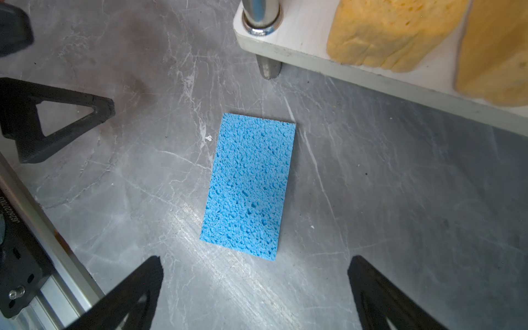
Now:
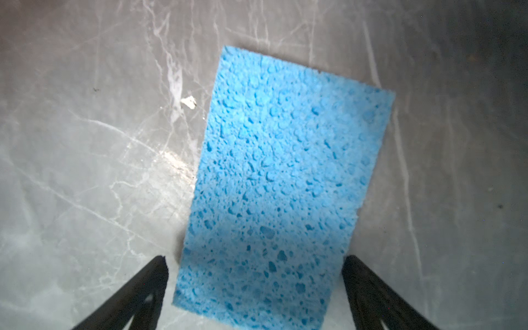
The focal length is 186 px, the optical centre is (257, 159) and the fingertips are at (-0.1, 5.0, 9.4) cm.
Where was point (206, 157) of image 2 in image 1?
[216, 159]
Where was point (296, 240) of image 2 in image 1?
[259, 196]
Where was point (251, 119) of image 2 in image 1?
[235, 141]
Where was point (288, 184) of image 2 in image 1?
[253, 168]
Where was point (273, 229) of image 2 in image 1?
[248, 191]
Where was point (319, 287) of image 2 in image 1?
[273, 220]
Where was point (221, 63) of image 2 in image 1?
[222, 119]
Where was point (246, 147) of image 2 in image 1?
[234, 153]
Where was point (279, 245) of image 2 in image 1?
[251, 199]
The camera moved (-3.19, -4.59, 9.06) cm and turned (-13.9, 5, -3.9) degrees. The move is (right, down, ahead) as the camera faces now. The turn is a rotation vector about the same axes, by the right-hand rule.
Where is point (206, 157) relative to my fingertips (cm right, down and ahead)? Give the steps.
Match in image 1: (216, 159)
Lens distortion: small
With the camera's turn undone = (216, 159) rotated by (13.9, -5, 3.9) degrees = (199, 109)
Parallax in y = 109 - 157 = -48 px
Pixels from centre = 109 - 159 = -50 px
Depth = (focal length * move down - pixels from centre * move ahead) / parallax = (186 * (-4.59) - (-50) * 9.06) / (-48) = (-853.74 - (-453)) / (-48) = -400.74 / (-48) = 8.3 cm
Right of the camera = (x - centre x) * depth / focal length = (206 - 257) * 8.3 / 186 = -2.3 cm
Down from the camera = (y - centre y) * depth / focal length = (157 - 159) * 8.3 / 186 = -0.1 cm
From the fingertips = (right, down, depth) - fingertips = (-2.3, -0.1, 8.3) - (-0.1, 5.0, 9.4) = (-2.2, -5.1, -1.1) cm
Would the fingertips close on that exact spot? no
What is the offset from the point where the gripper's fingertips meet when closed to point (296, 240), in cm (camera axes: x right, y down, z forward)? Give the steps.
Match in image 1: (259, 196)
Lens distortion: small
With the camera's turn undone = (259, 196) rotated by (13.9, -5, 3.9) degrees = (242, 150)
Parallax in y = 150 - 240 = -90 px
Pixels from centre = 150 - 159 = -9 px
Depth = (focal length * move down - pixels from centre * move ahead) / parallax = (186 * (-4.59) - (-9) * 9.06) / (-90) = (-853.74 - (-81.54)) / (-90) = -772.2 / (-90) = 8.6 cm
Right of the camera ≈ 1.8 cm
Down from the camera ≈ 3.5 cm
From the fingertips = (right, down, depth) - fingertips = (1.8, 3.5, 8.6) - (-0.1, 5.0, 9.4) = (1.9, -1.5, -0.8) cm
Would the fingertips close on that exact spot? maybe
